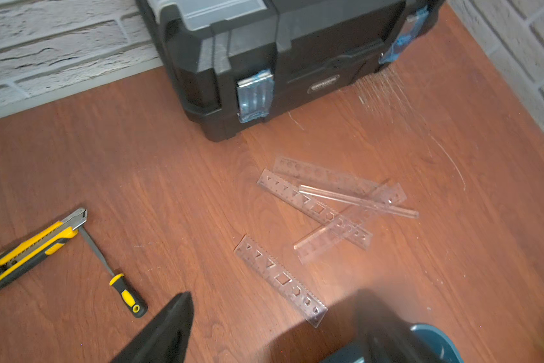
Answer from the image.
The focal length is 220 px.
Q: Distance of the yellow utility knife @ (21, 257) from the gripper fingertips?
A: 0.39 m.
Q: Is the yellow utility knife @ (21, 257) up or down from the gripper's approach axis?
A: Down.
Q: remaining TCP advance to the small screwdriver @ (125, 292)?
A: 0.13 m.
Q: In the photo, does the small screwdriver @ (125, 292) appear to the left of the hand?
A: Yep.
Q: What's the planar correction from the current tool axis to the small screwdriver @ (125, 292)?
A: 0.20 m to the left, then 0.18 m down.
